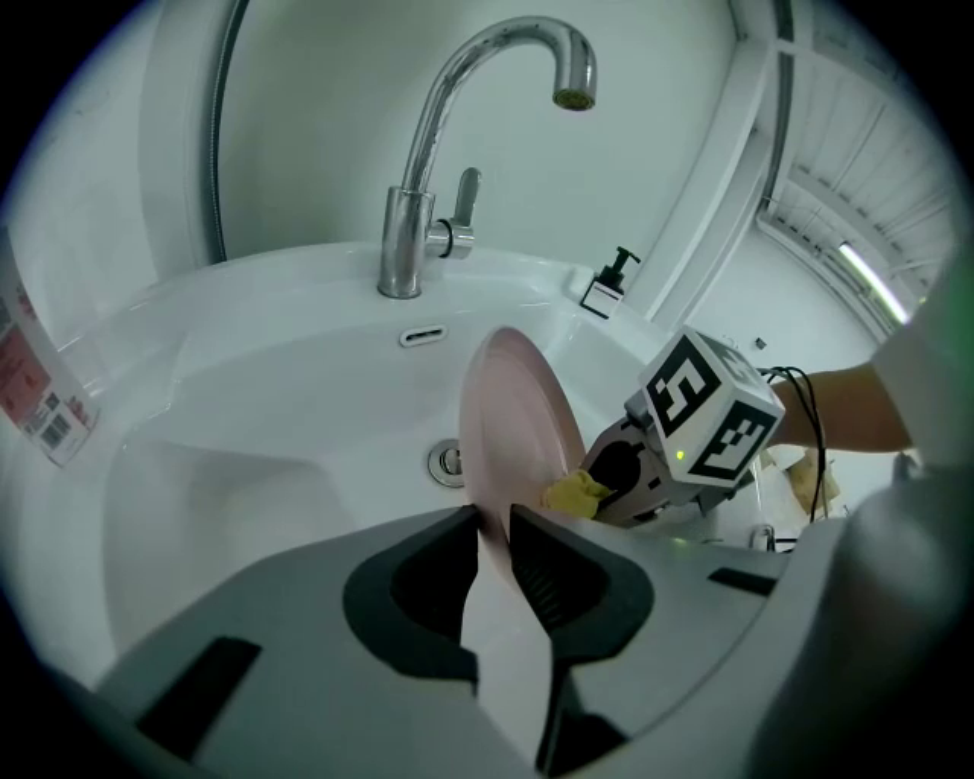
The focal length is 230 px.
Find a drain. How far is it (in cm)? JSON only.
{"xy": [443, 463], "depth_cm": 26.6}
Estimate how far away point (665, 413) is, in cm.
12.7
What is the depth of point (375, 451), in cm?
24.5
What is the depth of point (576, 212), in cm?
54.7
